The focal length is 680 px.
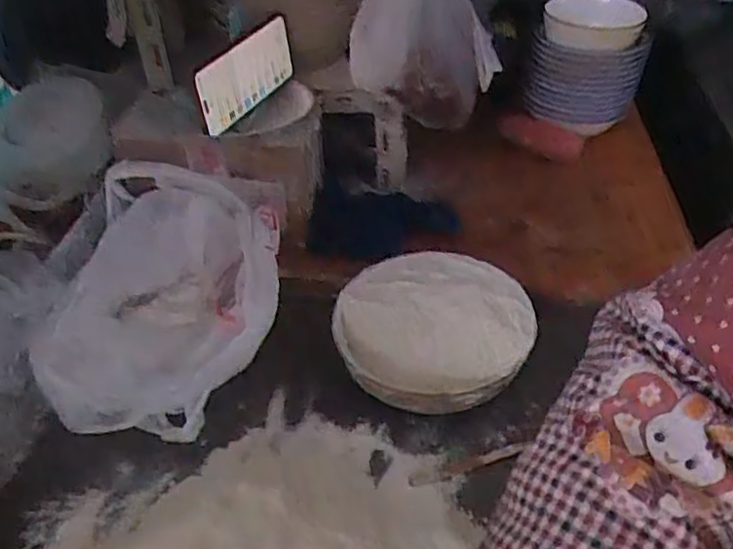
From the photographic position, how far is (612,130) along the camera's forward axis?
0.97 m

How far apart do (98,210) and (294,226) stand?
8.20 inches

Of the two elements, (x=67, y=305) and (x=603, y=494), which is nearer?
(x=603, y=494)

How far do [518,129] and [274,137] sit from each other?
13.97 inches

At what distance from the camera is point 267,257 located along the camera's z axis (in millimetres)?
652

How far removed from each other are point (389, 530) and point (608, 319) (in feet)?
0.91

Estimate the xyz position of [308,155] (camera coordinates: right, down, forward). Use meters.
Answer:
(-0.062, -0.128, 0.728)

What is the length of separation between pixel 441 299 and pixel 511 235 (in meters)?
0.18

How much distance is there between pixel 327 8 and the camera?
0.74 m

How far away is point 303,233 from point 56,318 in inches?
11.16

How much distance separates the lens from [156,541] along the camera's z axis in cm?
51.6

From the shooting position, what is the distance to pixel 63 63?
78.3 centimetres

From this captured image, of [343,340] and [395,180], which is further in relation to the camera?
[395,180]

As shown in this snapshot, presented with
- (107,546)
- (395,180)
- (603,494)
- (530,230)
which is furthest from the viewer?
(395,180)

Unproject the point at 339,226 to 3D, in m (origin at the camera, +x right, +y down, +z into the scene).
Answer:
(-0.031, -0.056, 0.796)

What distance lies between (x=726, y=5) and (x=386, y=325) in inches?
40.78

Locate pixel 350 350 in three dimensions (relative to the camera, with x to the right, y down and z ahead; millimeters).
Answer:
(-15, 70, 621)

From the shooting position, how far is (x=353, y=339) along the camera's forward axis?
0.63 meters

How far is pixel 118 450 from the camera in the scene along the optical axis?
1.944 feet

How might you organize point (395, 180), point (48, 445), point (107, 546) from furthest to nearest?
1. point (395, 180)
2. point (48, 445)
3. point (107, 546)

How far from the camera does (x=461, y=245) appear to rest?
0.74 meters

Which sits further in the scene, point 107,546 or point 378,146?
point 378,146

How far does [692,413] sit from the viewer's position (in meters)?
0.28
